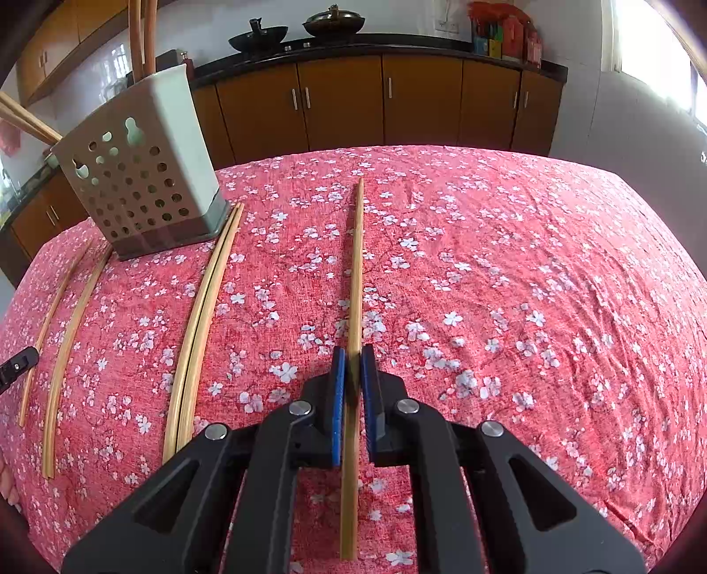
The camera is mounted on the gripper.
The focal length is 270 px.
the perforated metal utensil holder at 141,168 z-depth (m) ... 0.141
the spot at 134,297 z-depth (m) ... 0.167
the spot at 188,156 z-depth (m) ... 0.157
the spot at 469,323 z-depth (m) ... 0.140
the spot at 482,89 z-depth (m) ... 1.023
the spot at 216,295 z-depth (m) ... 0.163
